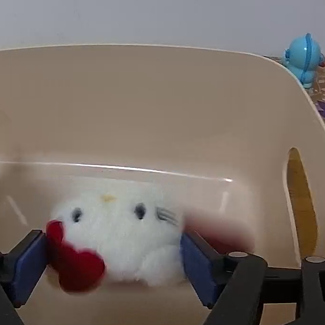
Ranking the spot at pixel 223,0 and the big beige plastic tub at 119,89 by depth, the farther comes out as the spot at pixel 223,0.
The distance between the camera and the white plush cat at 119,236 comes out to 0.13 meters.
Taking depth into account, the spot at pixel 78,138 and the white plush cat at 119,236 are 0.19 meters apart.
